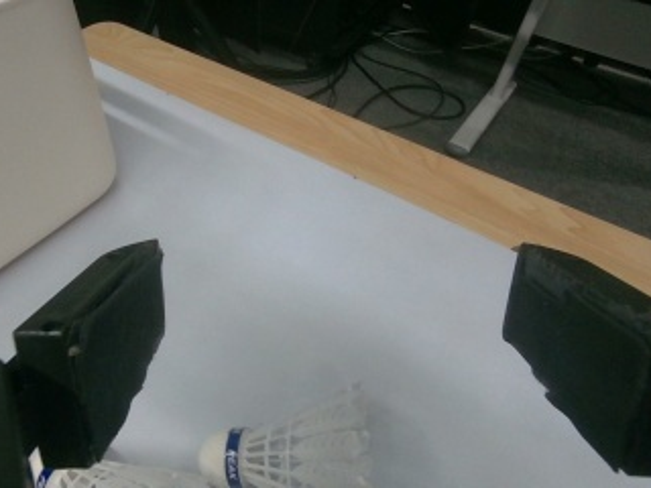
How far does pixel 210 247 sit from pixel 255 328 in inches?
2.72

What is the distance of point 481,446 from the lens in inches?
9.30

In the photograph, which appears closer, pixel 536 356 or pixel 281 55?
pixel 536 356

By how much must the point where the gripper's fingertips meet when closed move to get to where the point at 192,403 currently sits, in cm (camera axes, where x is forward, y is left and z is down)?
(11.8, 7.1, 7.9)

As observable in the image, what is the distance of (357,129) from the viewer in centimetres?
42.9

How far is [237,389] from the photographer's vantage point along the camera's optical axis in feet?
0.784

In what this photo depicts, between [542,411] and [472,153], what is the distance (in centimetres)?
125.2

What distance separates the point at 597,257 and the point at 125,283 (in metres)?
0.372

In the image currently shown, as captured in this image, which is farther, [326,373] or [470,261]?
[470,261]

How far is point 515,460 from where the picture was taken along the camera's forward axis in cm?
23.4

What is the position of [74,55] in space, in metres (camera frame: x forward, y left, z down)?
(0.230, 0.138, -0.103)

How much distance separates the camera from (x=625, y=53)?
1.349 m

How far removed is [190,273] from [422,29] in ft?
6.176

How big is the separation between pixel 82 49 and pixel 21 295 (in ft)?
0.495

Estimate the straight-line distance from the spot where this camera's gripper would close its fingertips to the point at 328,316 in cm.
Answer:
16.6

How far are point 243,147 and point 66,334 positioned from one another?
12.61 inches

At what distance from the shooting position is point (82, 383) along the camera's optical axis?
61 millimetres

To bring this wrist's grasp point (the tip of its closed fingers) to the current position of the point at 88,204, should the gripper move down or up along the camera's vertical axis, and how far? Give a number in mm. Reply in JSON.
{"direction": "up", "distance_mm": 34}

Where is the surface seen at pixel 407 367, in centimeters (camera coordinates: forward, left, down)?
(25.9, -4.7, 7.1)

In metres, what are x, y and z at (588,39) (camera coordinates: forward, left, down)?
(1.365, -0.774, -0.605)

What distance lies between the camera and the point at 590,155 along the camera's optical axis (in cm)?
144.4

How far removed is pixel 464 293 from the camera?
0.972 ft

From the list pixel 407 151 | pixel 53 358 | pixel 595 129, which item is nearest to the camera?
pixel 53 358

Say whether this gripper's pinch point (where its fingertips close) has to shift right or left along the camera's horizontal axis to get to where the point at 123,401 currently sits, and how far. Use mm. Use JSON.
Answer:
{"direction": "left", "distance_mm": 34}

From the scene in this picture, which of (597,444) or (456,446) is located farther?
(456,446)

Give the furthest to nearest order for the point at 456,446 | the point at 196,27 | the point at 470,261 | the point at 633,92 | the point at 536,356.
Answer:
the point at 633,92 → the point at 196,27 → the point at 470,261 → the point at 456,446 → the point at 536,356

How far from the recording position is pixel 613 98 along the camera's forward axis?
166.7 centimetres
